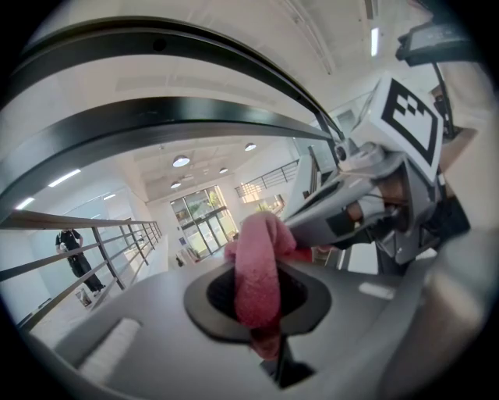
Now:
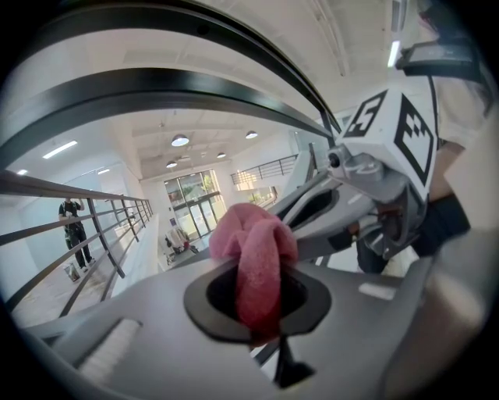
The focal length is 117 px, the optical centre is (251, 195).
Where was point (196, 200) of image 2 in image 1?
[204, 217]
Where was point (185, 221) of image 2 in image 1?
[195, 239]
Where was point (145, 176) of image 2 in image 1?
[151, 198]
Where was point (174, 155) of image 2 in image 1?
[177, 176]
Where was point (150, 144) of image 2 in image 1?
[152, 167]
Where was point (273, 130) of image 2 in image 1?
[270, 139]
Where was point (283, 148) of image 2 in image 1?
[283, 155]
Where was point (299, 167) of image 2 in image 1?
[301, 172]
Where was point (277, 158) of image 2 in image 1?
[278, 166]
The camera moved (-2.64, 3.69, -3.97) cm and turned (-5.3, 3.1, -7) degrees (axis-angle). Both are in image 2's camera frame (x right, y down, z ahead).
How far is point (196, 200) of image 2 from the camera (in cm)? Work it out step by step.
Same point in image 1: (204, 217)
Lens distortion: small
With the camera's turn undone = (204, 217) rotated by (5.3, -3.1, 7) degrees = (195, 200)
Shift in x = 195 - 196 = -1 px, too small to triangulate
Depth ≈ 698.3 cm
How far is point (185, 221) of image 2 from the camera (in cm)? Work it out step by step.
Same point in image 1: (195, 239)
Lens distortion: too large to triangulate
Depth ≈ 644.8 cm
